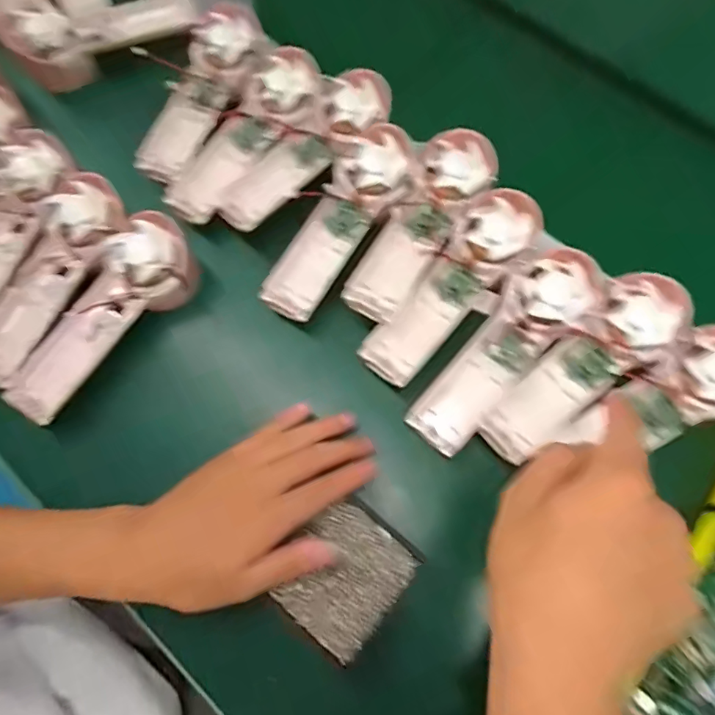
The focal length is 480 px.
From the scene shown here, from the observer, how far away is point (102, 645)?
402mm

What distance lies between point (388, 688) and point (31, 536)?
252 millimetres

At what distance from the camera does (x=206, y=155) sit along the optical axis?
41.5cm

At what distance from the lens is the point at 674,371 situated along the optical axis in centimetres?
34.9

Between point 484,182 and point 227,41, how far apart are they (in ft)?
0.86

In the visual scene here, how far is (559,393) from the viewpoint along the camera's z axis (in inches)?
13.78

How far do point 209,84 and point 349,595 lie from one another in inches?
17.10

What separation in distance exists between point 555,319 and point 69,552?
0.37m

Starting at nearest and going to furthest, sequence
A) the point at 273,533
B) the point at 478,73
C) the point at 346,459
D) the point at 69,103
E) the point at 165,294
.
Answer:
the point at 273,533 < the point at 346,459 < the point at 165,294 < the point at 69,103 < the point at 478,73

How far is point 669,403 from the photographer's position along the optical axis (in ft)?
1.13

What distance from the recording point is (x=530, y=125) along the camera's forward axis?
0.78 m

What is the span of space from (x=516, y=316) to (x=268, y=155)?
0.807 ft

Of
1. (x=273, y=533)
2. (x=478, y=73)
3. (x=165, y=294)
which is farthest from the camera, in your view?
(x=478, y=73)

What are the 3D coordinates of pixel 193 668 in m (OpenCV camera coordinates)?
(-0.110, 0.208, 0.319)

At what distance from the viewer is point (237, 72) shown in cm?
43.6

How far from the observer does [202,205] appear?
394mm

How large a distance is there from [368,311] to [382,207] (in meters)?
0.10

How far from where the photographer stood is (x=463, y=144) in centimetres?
39.1

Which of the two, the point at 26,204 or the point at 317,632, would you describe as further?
the point at 26,204

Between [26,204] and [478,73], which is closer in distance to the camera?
[26,204]

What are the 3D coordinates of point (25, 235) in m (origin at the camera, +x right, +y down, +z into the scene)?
(-0.270, -0.099, 0.387)

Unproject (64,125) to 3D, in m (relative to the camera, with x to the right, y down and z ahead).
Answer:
(-0.289, -0.229, 0.470)
